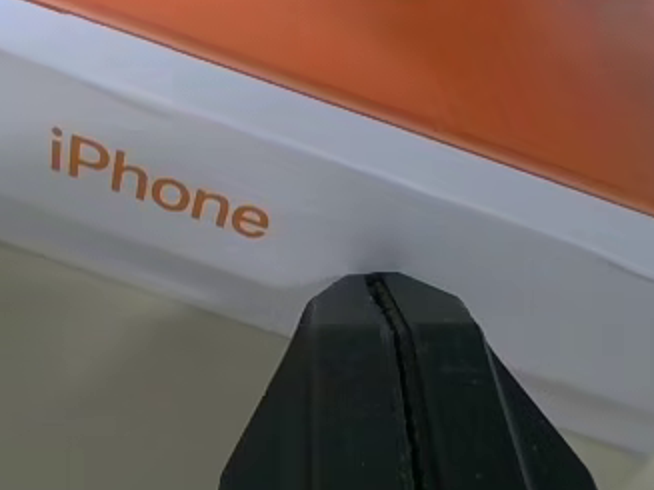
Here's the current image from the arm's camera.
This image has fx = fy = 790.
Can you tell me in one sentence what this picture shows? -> A dark gripper with its jaws together is right up against the white side of what looks like an iPhone box with an orange face.
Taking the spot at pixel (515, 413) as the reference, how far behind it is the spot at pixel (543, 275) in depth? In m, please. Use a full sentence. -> The front-to-back separation from the spot at pixel (515, 413) back to the spot at pixel (543, 275) is 0.026 metres.
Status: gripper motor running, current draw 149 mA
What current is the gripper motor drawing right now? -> The gripper motor is drawing 149 mA.
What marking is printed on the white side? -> It has the word "iPhone" printed in orange letters.
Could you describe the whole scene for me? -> A white, box-like item with orange iPhone lettering on its side runs diagonally across the view, with a glossy orange face above it. Dark gripper jaws reach up from the bottom edge toward the white side. The surface in the lower part of the view is a plain greyish beige.
